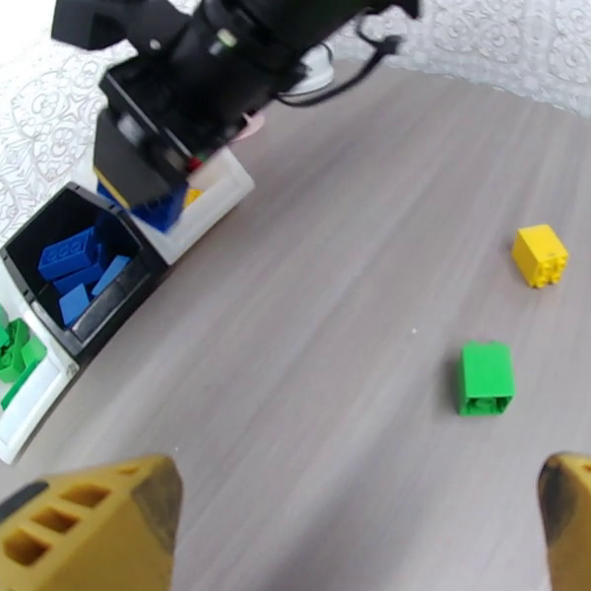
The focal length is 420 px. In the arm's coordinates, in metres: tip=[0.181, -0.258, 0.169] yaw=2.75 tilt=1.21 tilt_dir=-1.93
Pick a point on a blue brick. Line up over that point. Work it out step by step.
Blue brick: pixel (90, 275)
Spot straight below the gripper: (376, 545)
Offset right in the picture: about -0.277 m
Offset up in the picture: about 0.219 m
Picture right, in the arm's axes = (cos(yaw), sin(yaw)) = (cos(2.75), sin(2.75)) = (-0.924, 0.382)
Picture up, in the arm's axes = (-sin(yaw), cos(yaw)) = (-0.382, -0.924)
Move = offset right * picture right + offset up * picture up = -0.277 * (-0.924, 0.382) + 0.219 * (-0.382, -0.924) = (0.172, -0.308) m
New position = tip + move = (0.181, -0.258) + (0.172, -0.308) = (0.353, -0.566) m
Length of the move = sqrt(0.172^2 + (-0.308)^2) = 0.353 m
Lined up already (within 0.02 m)? 0.353 >= 0.02, so no
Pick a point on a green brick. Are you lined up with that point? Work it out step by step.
Green brick: pixel (486, 385)
Spot straight below the gripper: (376, 545)
Offset right in the picture: about 0.071 m
Offset up in the picture: about 0.089 m
Picture right, in the arm's axes = (cos(yaw), sin(yaw)) = (cos(2.75), sin(2.75)) = (-0.924, 0.382)
Picture up, in the arm's axes = (-sin(yaw), cos(yaw)) = (-0.382, -0.924)
Move = offset right * picture right + offset up * picture up = 0.071 * (-0.924, 0.382) + 0.089 * (-0.382, -0.924) = (-0.100, -0.055) m
New position = tip + move = (0.181, -0.258) + (-0.100, -0.055) = (0.081, -0.313) m
Length of the move = sqrt((-0.100)^2 + (-0.055)^2) = 0.114 m
Lined up (within 0.02 m)? 0.114 >= 0.02, so no
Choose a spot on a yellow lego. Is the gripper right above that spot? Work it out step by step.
Yellow lego: pixel (538, 250)
Spot straight below the gripper: (376, 545)
Offset right in the picture: about 0.138 m
Offset up in the picture: about 0.198 m
Picture right, in the arm's axes = (cos(yaw), sin(yaw)) = (cos(2.75), sin(2.75)) = (-0.924, 0.382)
Picture up, in the arm's axes = (-sin(yaw), cos(yaw)) = (-0.382, -0.924)
Move = offset right * picture right + offset up * picture up = 0.138 * (-0.924, 0.382) + 0.198 * (-0.382, -0.924) = (-0.203, -0.130) m
New position = tip + move = (0.181, -0.258) + (-0.203, -0.130) = (-0.022, -0.388) m
Length of the move = sqrt((-0.203)^2 + (-0.130)^2) = 0.241 m
Lined up (within 0.02 m)? 0.241 >= 0.02, so no
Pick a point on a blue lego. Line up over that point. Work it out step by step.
Blue lego: pixel (67, 256)
Spot straight below the gripper: (376, 545)
Offset right in the picture: about -0.288 m
Offset up in the picture: about 0.216 m
Picture right, in the arm's axes = (cos(yaw), sin(yaw)) = (cos(2.75), sin(2.75)) = (-0.924, 0.382)
Picture up, in the arm's axes = (-sin(yaw), cos(yaw)) = (-0.382, -0.924)
Move = offset right * picture right + offset up * picture up = -0.288 * (-0.924, 0.382) + 0.216 * (-0.382, -0.924) = (0.184, -0.310) m
New position = tip + move = (0.181, -0.258) + (0.184, -0.310) = (0.365, -0.568) m
Length of the move = sqrt(0.184^2 + (-0.310)^2) = 0.360 m
Lined up already (within 0.02 m)? 0.360 >= 0.02, so no
